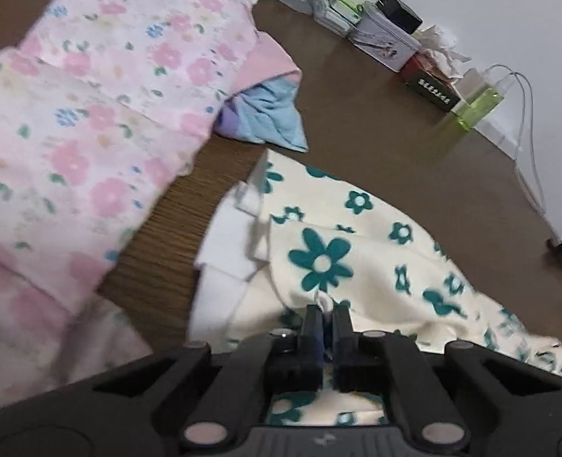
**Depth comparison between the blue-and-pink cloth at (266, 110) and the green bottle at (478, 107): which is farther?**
the green bottle

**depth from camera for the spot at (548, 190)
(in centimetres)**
87.5 centimetres

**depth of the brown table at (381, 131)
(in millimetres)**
404 millimetres

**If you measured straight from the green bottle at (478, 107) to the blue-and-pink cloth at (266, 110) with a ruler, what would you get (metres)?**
0.512 metres

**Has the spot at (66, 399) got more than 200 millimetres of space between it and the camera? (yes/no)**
no

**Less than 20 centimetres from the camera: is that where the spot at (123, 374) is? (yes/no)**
yes

